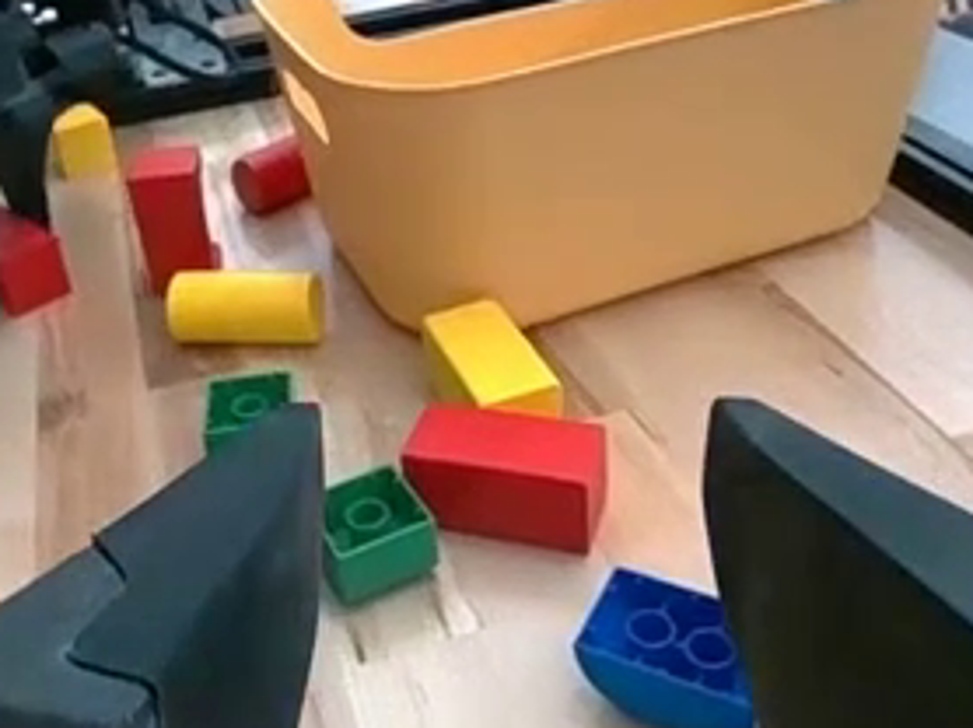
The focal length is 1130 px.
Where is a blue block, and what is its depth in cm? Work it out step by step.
Position in the image: (656, 656)
Opposite edges: (651, 726), (703, 596)
Size in the image = sqrt((703 - 651)^2 + (726 - 596)^2) = 140 px
Physical size ≈ 3.6 cm
Distance = focal length * physical size / size in the image = 1130 * 3.6 / 140 = 29.1 cm
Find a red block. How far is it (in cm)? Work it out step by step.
Position in the image: (502, 467)
Opposite edges: (405, 464), (603, 490)
Size in the image = sqrt((603 - 405)^2 + (490 - 464)^2) = 200 px
Physical size ≈ 6.2 cm
Distance = focal length * physical size / size in the image = 1130 * 6.2 / 200 = 35.0 cm
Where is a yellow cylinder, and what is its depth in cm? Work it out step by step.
Position in the image: (222, 306)
Opposite edges: (169, 309), (323, 309)
Size in the image = 323 - 169 = 154 px
Physical size ≈ 6.4 cm
Distance = focal length * physical size / size in the image = 1130 * 6.4 / 154 = 47.0 cm
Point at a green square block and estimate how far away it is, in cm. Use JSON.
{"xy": [376, 516], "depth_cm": 35.2}
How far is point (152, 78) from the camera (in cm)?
71.4
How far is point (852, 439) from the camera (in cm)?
38.7
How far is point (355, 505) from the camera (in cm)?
35.0
